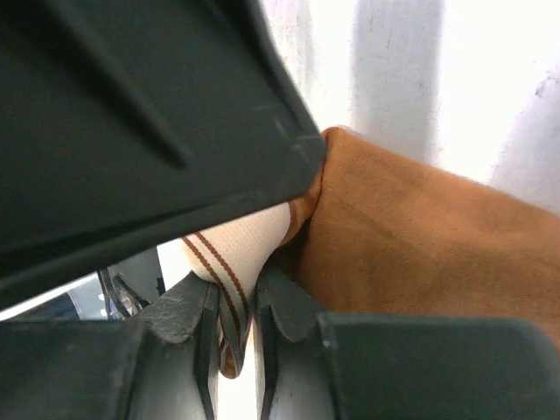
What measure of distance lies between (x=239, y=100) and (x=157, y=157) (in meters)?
0.017

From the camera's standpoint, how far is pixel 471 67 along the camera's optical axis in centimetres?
9.0

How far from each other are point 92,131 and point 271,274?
7.5 centimetres

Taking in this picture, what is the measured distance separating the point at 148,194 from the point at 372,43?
7.9cm

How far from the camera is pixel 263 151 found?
6.7 cm

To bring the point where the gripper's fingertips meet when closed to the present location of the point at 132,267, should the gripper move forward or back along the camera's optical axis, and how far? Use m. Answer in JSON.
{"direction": "forward", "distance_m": 0.200}

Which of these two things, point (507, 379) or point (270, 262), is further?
point (270, 262)

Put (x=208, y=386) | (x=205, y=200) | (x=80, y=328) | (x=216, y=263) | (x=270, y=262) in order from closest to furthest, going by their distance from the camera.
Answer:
(x=80, y=328) < (x=205, y=200) < (x=208, y=386) < (x=216, y=263) < (x=270, y=262)

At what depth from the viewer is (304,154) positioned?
75mm

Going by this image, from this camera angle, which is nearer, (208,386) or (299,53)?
(208,386)

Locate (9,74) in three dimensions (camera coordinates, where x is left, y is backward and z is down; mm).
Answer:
(30, -39, -15)

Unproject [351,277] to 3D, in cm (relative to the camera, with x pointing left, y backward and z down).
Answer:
(-2.1, -11.3, 2.0)

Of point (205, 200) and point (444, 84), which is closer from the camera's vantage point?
point (205, 200)

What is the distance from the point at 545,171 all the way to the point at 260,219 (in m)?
0.068

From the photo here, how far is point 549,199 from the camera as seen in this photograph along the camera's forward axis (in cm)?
8.9

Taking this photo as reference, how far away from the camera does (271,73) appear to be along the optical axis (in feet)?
0.211

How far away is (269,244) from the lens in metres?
0.113

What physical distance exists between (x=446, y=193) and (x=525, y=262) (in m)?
0.023

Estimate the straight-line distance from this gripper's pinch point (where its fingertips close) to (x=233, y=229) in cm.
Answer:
4.5

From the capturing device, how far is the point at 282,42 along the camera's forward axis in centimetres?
12.5

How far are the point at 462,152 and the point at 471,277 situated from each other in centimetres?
3.1

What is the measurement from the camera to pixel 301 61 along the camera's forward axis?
0.123 metres

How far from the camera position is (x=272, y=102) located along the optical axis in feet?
0.219

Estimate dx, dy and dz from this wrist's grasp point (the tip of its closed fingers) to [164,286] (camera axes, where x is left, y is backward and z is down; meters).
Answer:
(0.079, -0.157, 0.045)

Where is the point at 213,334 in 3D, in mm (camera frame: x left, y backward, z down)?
(17, -94, 31)

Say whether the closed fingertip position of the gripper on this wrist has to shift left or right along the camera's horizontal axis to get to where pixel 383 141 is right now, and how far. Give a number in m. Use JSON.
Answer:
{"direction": "right", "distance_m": 0.047}

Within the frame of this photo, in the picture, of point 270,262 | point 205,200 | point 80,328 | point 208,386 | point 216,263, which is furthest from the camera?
point 270,262
